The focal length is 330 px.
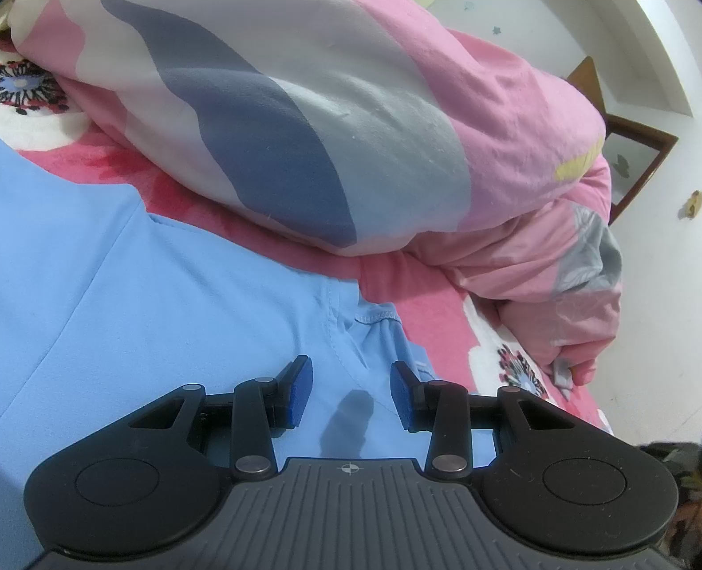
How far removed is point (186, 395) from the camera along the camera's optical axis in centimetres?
8.3

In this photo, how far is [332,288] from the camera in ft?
0.643

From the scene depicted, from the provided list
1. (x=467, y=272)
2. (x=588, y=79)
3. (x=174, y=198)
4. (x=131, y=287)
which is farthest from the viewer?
(x=588, y=79)

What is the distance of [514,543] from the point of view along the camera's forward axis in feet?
0.120

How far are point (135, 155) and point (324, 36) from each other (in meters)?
0.135

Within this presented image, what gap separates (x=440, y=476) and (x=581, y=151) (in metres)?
0.304

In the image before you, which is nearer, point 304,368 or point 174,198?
point 304,368

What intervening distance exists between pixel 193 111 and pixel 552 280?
0.407 meters

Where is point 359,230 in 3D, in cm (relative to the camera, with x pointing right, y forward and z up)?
(0.5, 19.5, 3.2)

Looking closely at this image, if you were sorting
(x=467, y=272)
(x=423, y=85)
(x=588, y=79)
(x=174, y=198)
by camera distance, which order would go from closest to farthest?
(x=423, y=85), (x=174, y=198), (x=467, y=272), (x=588, y=79)

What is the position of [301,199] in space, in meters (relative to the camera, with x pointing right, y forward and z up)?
(-0.027, 0.173, 0.046)

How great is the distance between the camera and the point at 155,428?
69 mm

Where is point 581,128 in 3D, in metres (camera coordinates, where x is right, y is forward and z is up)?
(0.211, 0.226, 0.145)

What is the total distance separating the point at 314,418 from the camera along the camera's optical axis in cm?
13.4

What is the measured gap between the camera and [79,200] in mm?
112

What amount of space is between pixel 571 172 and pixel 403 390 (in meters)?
0.264

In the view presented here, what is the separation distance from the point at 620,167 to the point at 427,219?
2736 millimetres

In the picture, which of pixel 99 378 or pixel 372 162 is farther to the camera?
pixel 372 162

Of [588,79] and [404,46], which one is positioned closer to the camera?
[404,46]

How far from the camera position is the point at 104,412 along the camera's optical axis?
0.233 feet

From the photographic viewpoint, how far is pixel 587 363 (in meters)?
0.451

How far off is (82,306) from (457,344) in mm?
278

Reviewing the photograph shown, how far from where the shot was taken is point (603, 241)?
355 mm
